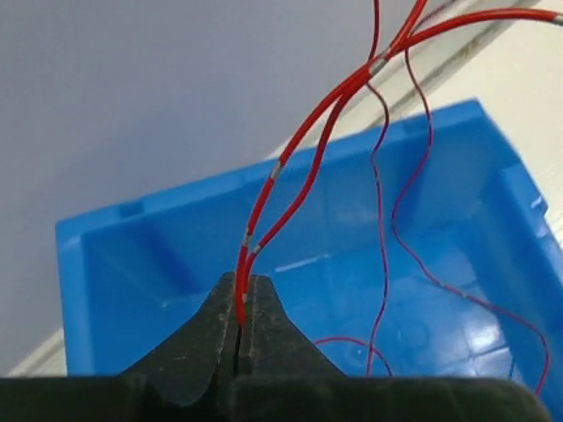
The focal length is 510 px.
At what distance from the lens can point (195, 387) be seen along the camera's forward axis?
6.9cm

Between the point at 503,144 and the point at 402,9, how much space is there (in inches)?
6.16

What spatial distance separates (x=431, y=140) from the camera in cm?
24.2

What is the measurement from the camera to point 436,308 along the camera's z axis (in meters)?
0.302

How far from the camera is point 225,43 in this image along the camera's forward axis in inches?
10.56

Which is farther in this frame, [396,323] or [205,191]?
[396,323]

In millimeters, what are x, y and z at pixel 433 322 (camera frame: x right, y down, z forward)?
(89, 65, 299)

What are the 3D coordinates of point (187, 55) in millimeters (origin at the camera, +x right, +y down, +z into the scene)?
(-47, -77, 255)

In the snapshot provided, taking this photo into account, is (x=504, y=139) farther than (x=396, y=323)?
No

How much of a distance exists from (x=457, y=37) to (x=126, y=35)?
11.04 inches

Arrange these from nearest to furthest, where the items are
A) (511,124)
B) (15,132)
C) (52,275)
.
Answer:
(15,132)
(52,275)
(511,124)

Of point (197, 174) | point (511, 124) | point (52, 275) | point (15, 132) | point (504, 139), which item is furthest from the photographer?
point (511, 124)

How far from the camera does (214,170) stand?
0.341m

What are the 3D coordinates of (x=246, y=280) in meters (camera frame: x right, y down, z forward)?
(-0.009, 0.018, 0.133)

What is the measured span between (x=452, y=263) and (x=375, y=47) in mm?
165

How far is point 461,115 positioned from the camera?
0.235 metres

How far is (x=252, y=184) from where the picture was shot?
232 mm

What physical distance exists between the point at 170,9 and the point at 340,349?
20.3 centimetres

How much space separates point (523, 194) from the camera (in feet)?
0.896

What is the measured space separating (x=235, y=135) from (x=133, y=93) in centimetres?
9.3

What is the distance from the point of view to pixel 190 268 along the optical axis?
0.284m

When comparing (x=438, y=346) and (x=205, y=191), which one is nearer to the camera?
(x=205, y=191)

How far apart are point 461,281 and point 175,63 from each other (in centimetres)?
20.5
